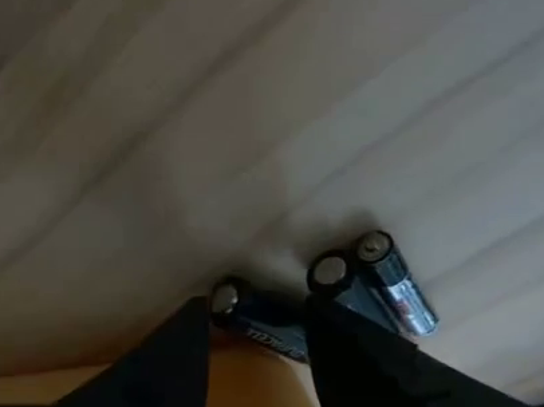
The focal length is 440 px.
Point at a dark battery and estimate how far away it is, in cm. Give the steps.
Pixel: (259, 313)
Opposite edges: (253, 341), (274, 293)
Apparent span = √((274 - 253)² + (341 - 293)²) = 52 px
Real span ≈ 1.4 cm
Depth = focal length · real span / apparent span = 440 · 1.4 / 52 = 11.8 cm
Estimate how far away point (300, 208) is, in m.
0.11
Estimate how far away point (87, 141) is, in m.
0.09
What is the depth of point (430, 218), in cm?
11.8
